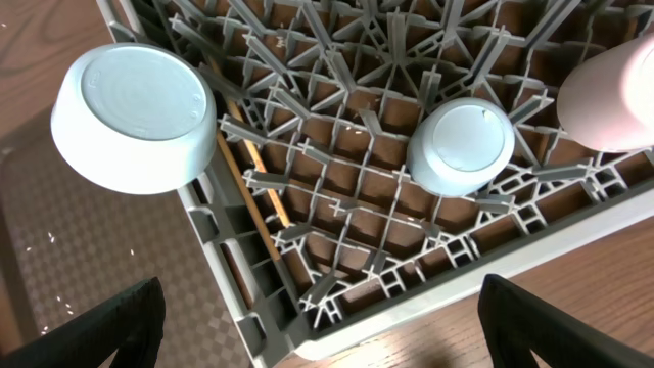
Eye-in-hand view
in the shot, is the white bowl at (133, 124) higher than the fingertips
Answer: Yes.
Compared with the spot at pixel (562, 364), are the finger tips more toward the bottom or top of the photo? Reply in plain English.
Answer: The finger tips are nearer the top of the photo than the spot at pixel (562, 364).
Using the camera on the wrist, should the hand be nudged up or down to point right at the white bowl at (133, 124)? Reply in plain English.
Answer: In my own camera frame, to point at the white bowl at (133, 124) I have to go up.
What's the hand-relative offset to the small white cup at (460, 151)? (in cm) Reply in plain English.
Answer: Expressed in the hand's own frame, the displacement to the small white cup at (460, 151) is 8.7 cm to the right, 0.1 cm up and 13.1 cm forward.
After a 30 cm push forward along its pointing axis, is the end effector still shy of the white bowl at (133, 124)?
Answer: no
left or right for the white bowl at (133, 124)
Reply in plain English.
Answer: In the photo, the white bowl at (133, 124) is found to the left of the gripper.
